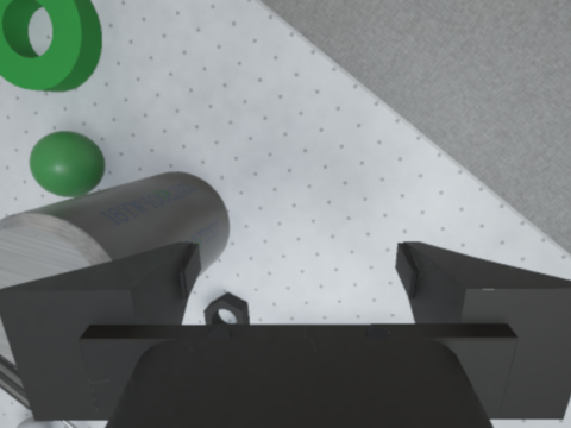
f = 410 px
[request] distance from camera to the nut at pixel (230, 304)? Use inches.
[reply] 10.2
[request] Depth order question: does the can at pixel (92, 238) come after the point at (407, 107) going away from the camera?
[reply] No.
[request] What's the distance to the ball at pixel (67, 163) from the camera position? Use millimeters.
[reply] 232
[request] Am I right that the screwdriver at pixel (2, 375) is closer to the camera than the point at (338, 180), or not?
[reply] No.
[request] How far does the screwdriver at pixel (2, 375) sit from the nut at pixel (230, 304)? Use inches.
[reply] 7.5
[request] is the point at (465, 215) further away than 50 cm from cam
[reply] No.
